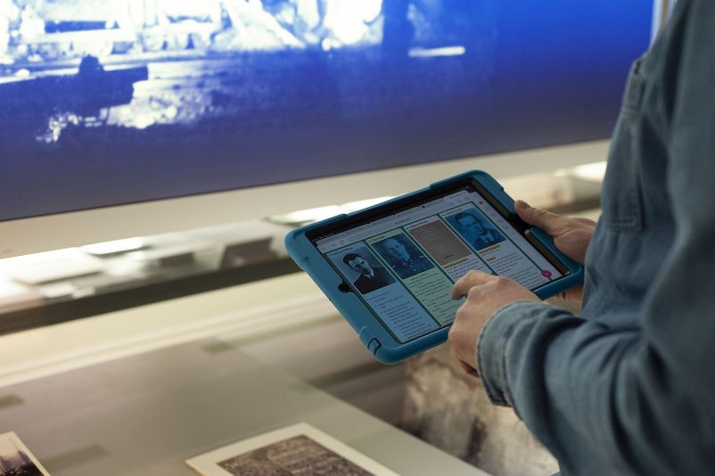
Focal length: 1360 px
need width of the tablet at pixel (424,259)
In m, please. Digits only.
0.15
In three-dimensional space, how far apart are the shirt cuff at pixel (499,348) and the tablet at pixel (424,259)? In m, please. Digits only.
0.29
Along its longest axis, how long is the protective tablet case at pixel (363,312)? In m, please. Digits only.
0.25
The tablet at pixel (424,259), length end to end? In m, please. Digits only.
0.24
